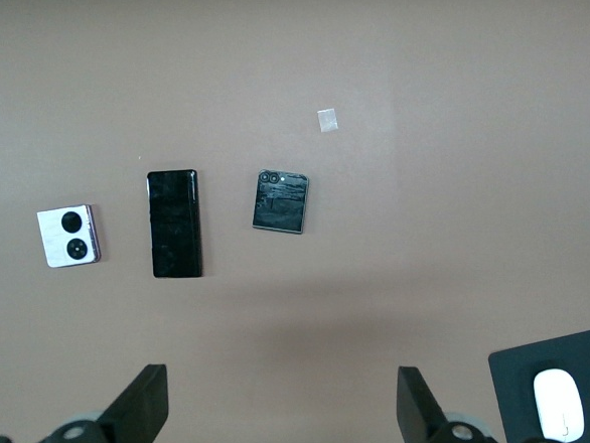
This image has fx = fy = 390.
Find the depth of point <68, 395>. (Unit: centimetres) Approx. 61.4 centimetres.
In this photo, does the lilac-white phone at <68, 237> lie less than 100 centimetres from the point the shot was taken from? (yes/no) Yes.
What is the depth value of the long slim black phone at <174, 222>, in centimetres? Approx. 57.3 centimetres.
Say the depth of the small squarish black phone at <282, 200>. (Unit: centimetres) Approx. 55.4 centimetres.
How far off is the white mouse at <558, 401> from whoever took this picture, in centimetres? Approx. 52.6 centimetres.
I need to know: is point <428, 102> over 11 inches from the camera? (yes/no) Yes.
